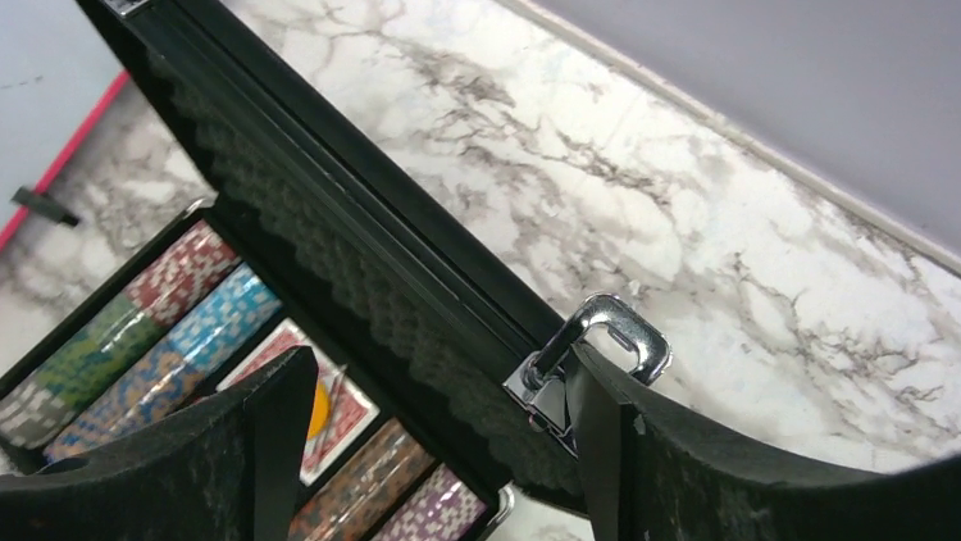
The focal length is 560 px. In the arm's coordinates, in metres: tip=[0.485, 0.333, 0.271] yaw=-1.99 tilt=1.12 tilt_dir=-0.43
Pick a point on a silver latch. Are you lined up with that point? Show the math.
Silver latch: pixel (536, 381)
Spot straight below the gripper: (453, 396)
Gap right in the image ≈ 0.025 m
Gap up in the image ≈ -0.006 m, after correcting for the viewing angle (in raw pixels, the point is above the landing spot)
Image right, in the arm's axes = (cos(yaw), sin(yaw)) = (cos(-1.99), sin(-1.99)) = (-0.407, -0.913)
Image up, in the arm's axes = (-sin(yaw), cos(yaw)) = (0.913, -0.407)
Move = gap right × image right + gap up × image up = 0.025 × (-0.407, -0.913) + (-0.006) × (0.913, -0.407) = (-0.016, -0.020) m
New position = tip + move = (0.485, 0.333) + (-0.016, -0.020) = (0.469, 0.313) m
Length of the move = √((-0.016)² + (-0.020)²) = 0.026 m
Lined up (within 0.02 m)? 0.026 ≥ 0.02, so no
